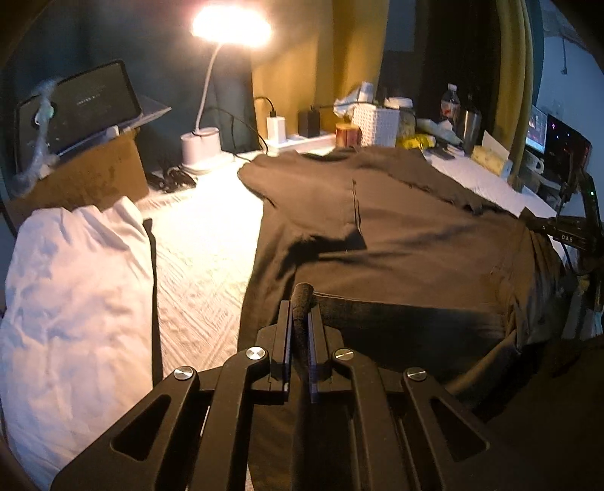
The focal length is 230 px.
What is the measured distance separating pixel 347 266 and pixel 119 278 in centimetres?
23.6

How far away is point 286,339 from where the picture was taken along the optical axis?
0.286 feet

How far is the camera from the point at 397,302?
202 millimetres

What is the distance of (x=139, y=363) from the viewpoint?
13.4 cm

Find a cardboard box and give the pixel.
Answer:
(83, 177)

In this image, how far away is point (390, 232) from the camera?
10.82 inches

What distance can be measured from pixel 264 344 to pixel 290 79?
0.541m

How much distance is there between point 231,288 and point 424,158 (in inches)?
19.67

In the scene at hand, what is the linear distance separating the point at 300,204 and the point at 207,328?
0.649 feet

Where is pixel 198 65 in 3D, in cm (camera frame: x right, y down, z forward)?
(-20.4, -36.1, 31.4)

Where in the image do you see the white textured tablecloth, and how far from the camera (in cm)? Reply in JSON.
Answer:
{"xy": [204, 241], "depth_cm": 25.7}

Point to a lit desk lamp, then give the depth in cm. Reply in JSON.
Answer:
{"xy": [204, 143], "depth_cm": 41.4}

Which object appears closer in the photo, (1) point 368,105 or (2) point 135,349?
(2) point 135,349

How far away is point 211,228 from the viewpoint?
27.7 centimetres

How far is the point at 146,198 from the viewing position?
343 mm

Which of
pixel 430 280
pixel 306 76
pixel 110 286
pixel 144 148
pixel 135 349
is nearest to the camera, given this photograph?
pixel 135 349

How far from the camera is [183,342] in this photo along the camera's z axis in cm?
16.2

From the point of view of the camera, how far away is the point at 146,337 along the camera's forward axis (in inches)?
5.96

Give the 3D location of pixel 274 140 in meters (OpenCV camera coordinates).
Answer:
(-0.064, -0.248, 0.486)

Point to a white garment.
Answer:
(71, 287)

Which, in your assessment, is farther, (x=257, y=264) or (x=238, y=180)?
(x=238, y=180)

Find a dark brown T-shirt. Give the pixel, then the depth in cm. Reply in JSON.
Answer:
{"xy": [396, 234], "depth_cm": 27.0}
